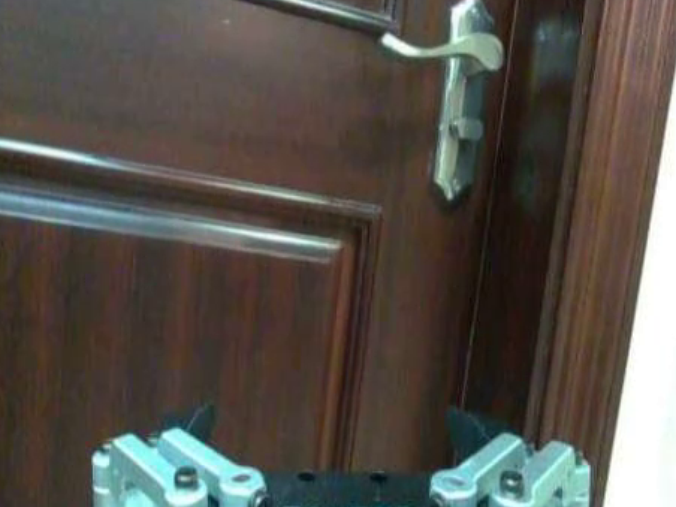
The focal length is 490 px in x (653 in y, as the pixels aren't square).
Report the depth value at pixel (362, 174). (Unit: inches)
18.3

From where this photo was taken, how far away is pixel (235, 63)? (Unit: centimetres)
42.3

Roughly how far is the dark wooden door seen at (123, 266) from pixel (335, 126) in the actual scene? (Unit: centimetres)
21.5

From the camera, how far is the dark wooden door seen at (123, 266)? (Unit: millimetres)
417

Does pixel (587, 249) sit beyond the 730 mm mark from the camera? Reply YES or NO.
NO

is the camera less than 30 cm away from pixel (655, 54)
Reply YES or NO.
NO

